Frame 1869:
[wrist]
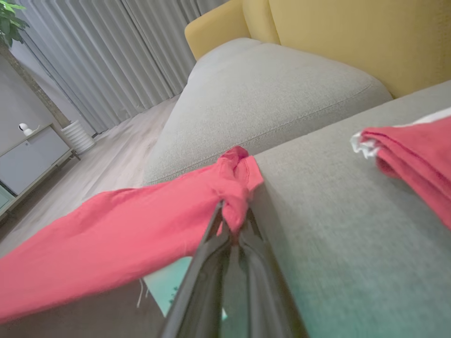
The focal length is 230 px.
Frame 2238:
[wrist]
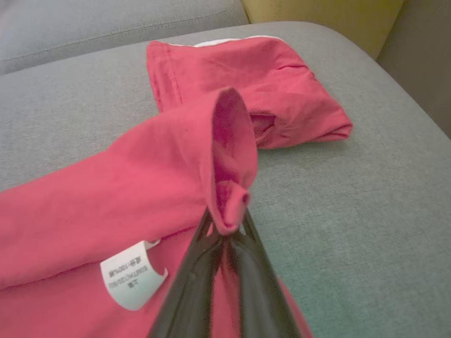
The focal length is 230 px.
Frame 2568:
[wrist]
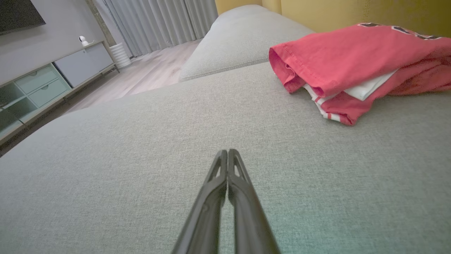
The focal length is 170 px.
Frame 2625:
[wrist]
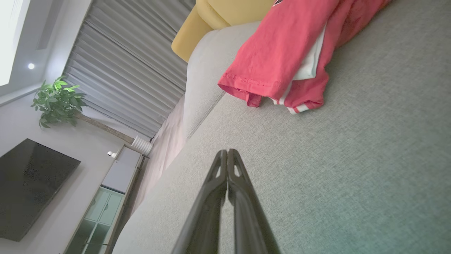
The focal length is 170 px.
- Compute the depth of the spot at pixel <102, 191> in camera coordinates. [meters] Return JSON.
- {"estimate_m": 2.1}
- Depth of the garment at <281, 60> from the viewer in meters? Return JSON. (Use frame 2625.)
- {"estimate_m": 0.2}
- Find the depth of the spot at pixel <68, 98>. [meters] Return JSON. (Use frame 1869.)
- {"estimate_m": 3.5}
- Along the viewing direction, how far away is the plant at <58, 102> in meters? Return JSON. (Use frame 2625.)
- {"estimate_m": 2.7}
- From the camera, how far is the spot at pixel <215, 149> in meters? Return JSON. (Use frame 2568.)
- {"estimate_m": 0.2}
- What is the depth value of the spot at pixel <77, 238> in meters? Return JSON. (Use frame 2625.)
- {"estimate_m": 1.7}
